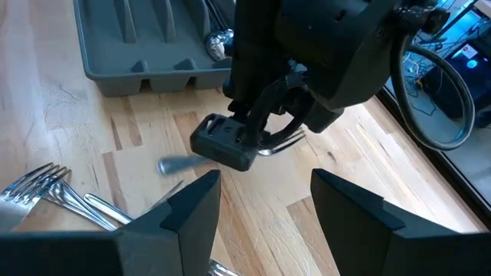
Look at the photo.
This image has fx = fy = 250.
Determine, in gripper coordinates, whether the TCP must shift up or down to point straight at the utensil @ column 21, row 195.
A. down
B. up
A
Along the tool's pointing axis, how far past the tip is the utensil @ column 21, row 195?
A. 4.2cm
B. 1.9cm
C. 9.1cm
C
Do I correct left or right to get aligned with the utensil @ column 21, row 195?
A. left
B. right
A
